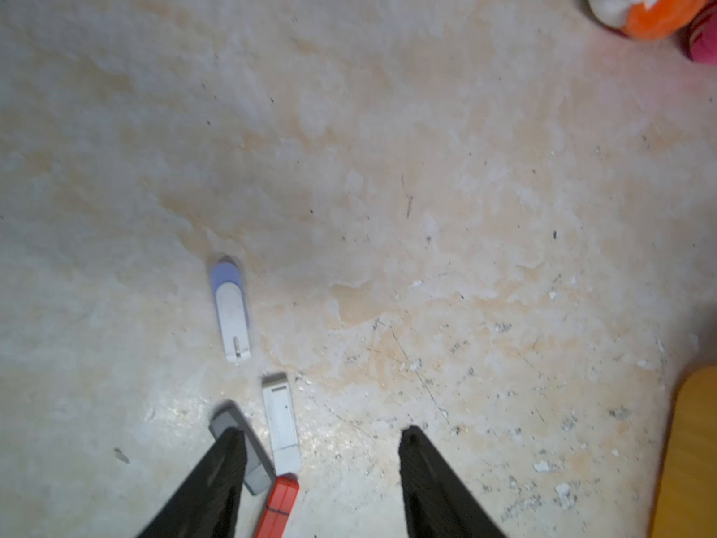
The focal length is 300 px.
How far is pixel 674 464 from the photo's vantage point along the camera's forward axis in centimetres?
28.1

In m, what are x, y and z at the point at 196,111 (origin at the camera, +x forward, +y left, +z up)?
(0.184, 0.105, 0.095)

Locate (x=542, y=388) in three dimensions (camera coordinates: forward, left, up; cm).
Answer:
(25.8, -14.6, -9.0)

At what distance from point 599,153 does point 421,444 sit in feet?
0.988

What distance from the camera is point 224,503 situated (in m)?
0.074

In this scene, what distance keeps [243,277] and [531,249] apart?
224 millimetres

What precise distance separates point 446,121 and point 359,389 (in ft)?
0.646

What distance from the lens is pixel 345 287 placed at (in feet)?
0.694

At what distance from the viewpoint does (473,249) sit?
0.241 m

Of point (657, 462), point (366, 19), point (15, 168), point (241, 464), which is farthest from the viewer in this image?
point (657, 462)

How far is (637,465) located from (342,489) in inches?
10.32

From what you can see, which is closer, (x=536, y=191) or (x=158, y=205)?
(x=158, y=205)

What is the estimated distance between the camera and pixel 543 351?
0.259 meters

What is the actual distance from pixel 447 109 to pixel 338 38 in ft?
0.305

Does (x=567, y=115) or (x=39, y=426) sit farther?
(x=567, y=115)

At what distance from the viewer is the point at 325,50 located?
20.9cm

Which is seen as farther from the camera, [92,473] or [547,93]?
[547,93]

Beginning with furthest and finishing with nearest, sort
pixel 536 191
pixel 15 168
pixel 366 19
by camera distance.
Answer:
pixel 536 191, pixel 366 19, pixel 15 168

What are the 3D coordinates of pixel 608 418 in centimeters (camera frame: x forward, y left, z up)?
(27.7, -21.0, -11.9)

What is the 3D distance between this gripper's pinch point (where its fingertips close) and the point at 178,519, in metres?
0.046

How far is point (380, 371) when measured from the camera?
21.9cm

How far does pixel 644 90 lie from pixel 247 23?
13.36 inches

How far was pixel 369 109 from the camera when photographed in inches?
8.58

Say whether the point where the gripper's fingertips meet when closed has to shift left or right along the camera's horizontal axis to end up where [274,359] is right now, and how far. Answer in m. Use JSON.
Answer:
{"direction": "left", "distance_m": 0.048}

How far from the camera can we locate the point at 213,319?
186 millimetres

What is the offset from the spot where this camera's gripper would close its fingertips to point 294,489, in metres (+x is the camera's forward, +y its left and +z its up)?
(0.100, 0.034, -0.086)

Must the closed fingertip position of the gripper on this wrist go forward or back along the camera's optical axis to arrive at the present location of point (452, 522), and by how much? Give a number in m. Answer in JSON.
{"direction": "back", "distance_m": 0.032}
